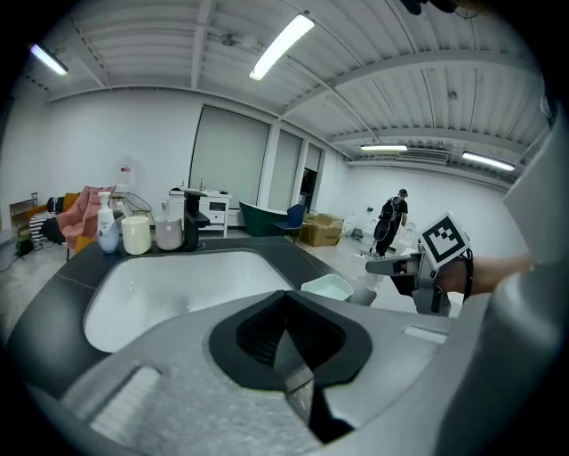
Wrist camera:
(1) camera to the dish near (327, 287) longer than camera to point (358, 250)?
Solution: no
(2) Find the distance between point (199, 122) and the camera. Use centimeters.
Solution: 202.3
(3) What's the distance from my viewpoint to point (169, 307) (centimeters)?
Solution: 28.1
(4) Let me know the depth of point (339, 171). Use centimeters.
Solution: 433.1
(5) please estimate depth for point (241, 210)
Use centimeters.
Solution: 261.4
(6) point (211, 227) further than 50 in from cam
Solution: yes
